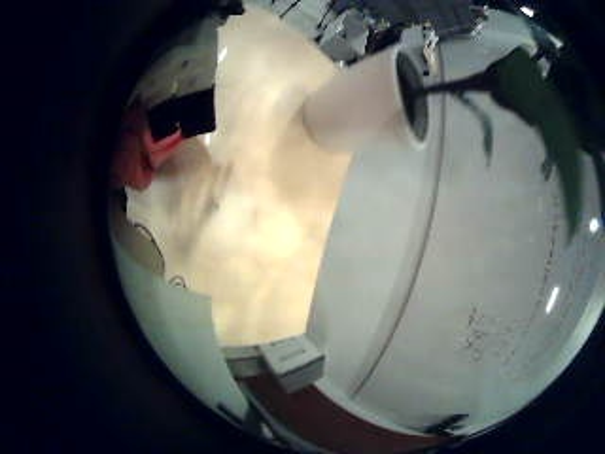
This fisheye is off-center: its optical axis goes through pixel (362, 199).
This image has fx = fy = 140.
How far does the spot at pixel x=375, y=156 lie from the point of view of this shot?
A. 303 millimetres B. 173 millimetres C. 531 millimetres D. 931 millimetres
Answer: D. 931 millimetres
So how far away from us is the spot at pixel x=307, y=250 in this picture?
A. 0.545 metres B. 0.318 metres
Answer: B. 0.318 metres
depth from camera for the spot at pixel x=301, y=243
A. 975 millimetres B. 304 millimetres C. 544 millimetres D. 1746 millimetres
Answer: B. 304 millimetres
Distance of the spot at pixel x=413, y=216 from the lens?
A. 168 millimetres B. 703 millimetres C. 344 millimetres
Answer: B. 703 millimetres
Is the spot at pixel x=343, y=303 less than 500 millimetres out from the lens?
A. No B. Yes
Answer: A. No
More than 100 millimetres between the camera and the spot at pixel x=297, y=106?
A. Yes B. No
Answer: A. Yes
